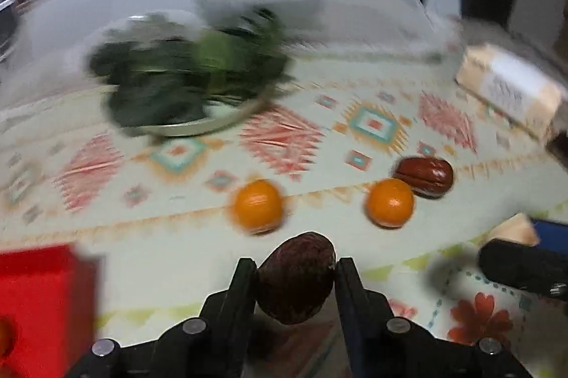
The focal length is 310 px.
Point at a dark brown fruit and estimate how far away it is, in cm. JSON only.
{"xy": [295, 284], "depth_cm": 11.2}
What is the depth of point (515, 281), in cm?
10.1
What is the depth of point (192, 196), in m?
0.224
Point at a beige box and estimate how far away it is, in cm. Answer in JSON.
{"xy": [511, 89], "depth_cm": 29.3}
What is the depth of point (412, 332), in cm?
7.5
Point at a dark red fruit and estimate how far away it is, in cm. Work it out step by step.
Position in the image: (426, 176)
Opposite edges: (418, 196), (429, 155)
Apparent span = sqrt((429 - 418)**2 + (196 - 155)**2) = 42 px
True span ~ 3.2 cm
Depth = focal length * true span / apparent span = 310 * 3.2 / 42 = 23.6 cm
